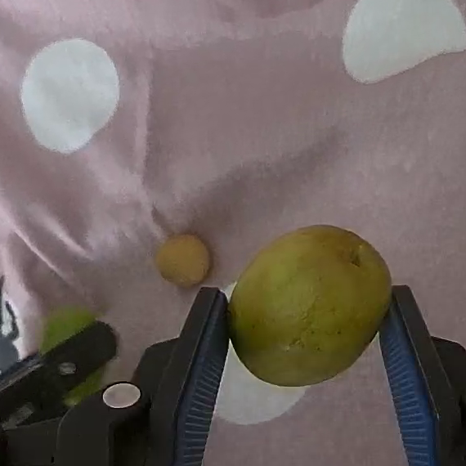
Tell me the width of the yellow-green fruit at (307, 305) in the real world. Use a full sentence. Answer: Edge to edge, the yellow-green fruit at (307, 305) spans 3.1 centimetres.
